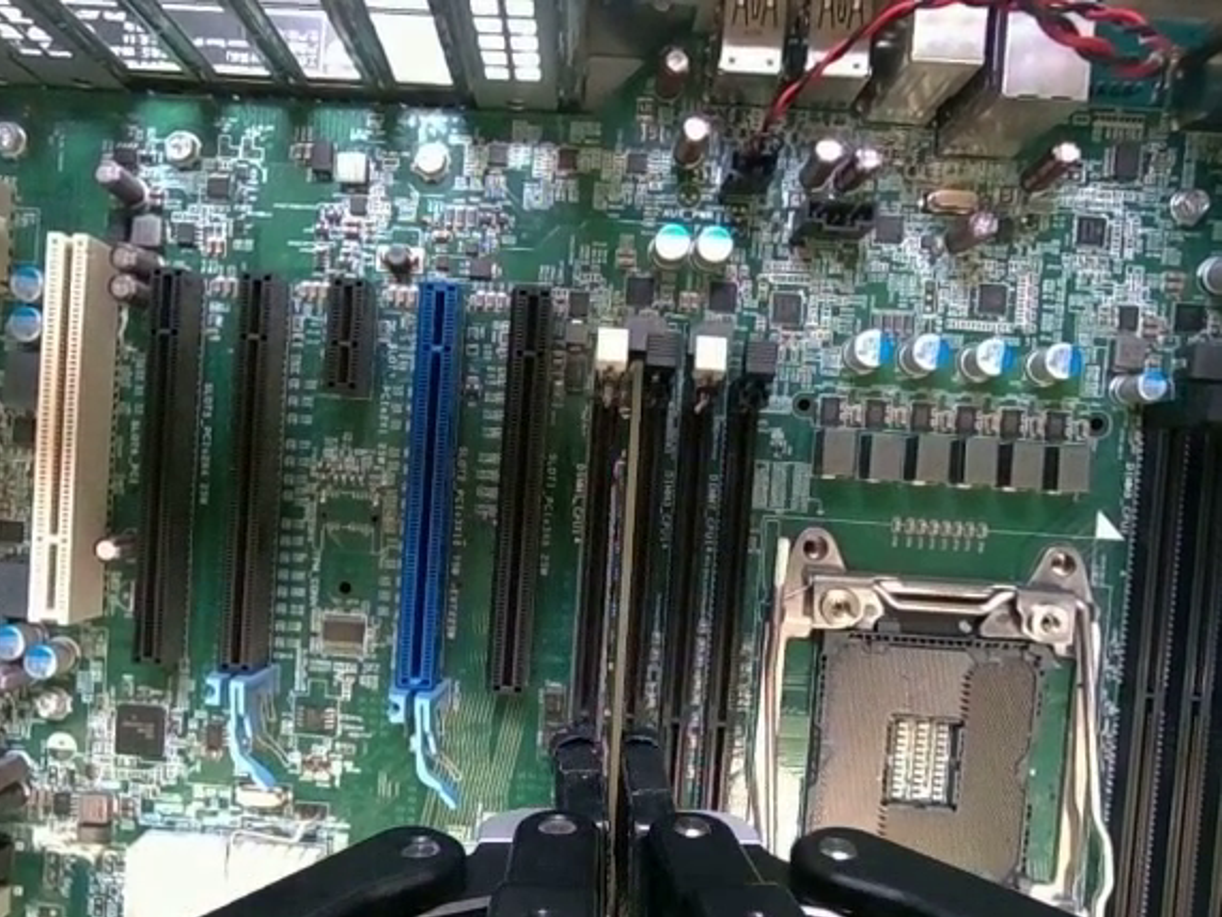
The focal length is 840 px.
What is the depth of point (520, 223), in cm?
19.2
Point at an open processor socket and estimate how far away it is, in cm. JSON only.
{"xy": [923, 727], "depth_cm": 19.0}
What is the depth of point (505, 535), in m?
0.19
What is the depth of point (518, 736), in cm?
19.6
